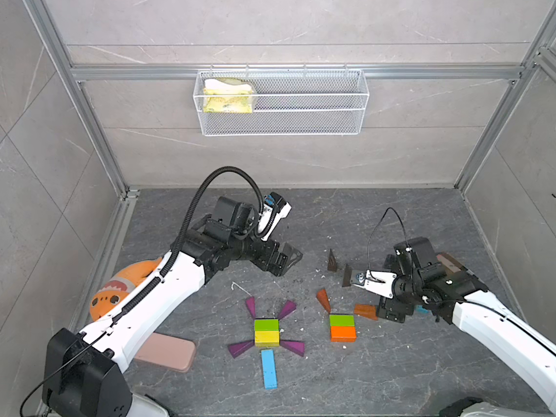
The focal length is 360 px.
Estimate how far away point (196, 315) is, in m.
0.936
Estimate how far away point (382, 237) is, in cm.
109.9
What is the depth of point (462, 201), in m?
1.247
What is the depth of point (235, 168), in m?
0.637
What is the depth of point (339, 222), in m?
1.136
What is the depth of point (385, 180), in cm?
125.6
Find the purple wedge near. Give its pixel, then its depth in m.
(236, 348), 0.860 m
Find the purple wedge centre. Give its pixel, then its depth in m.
(298, 347), 0.859 m
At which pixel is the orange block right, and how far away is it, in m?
(345, 334), 0.877 m
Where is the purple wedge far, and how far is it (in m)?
(289, 306), 0.932 m
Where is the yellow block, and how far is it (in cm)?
(261, 339), 86.4 cm
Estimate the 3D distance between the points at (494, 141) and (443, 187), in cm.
22.6
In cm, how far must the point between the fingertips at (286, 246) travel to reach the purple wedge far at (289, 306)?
22.0
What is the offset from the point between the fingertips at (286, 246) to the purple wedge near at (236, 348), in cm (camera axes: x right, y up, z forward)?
-11.9, -25.2, 6.8
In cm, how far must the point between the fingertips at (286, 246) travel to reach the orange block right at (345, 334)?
28.2
